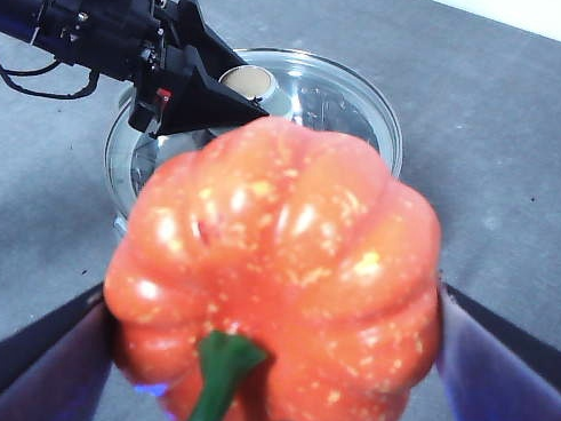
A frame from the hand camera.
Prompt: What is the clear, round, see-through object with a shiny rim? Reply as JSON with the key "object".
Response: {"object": "glass lid"}

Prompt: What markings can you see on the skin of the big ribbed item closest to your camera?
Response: Small yellowish speckles

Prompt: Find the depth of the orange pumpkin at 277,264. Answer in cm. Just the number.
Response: 9.7

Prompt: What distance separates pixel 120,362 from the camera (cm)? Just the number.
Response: 11.0

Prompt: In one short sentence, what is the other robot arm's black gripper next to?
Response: The black gripper is next to the knob of the glass lid.

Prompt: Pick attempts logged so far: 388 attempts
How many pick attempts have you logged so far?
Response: 388 attempts

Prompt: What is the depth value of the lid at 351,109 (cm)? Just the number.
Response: 46.6

